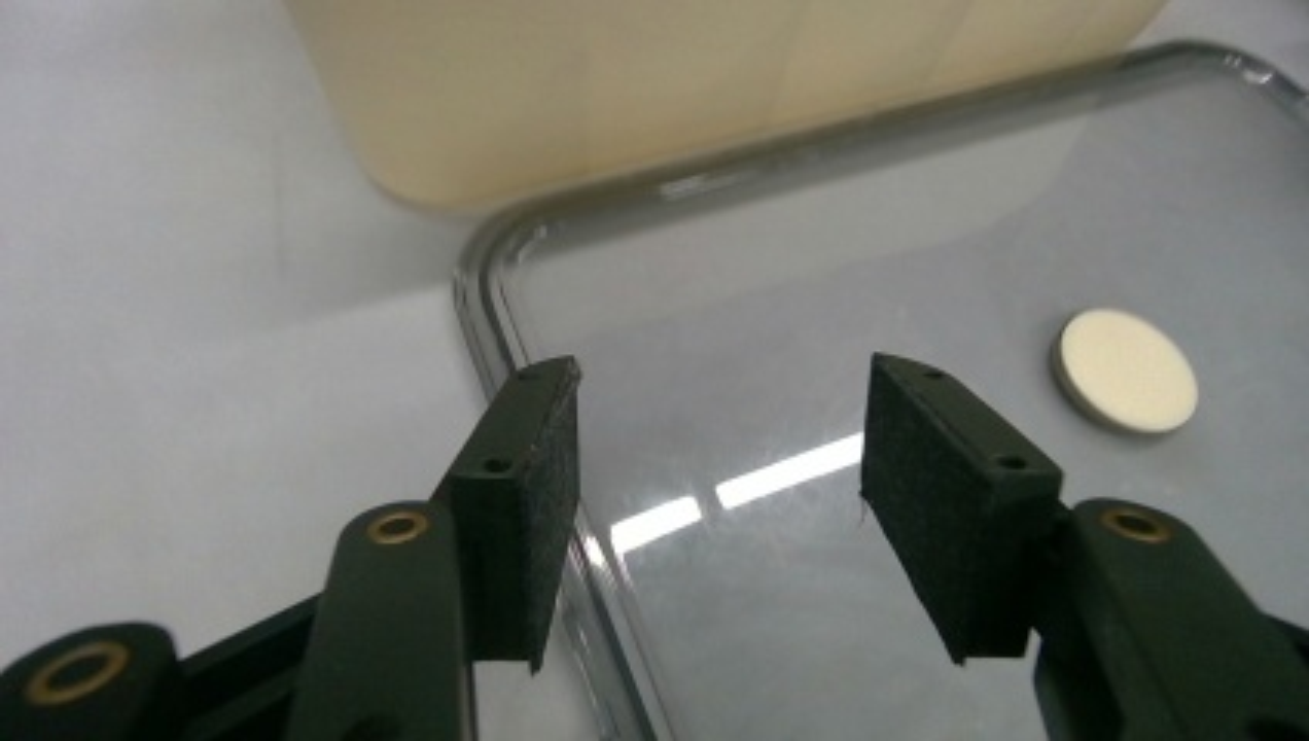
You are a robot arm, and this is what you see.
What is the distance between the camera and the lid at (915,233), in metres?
I'd estimate 0.194 metres.
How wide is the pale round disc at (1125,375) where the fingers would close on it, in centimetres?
About 3.6 centimetres, judging by the image.
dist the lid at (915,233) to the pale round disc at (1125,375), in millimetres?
65 millimetres
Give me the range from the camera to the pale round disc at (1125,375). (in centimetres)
Somewhere near 17.0 centimetres.
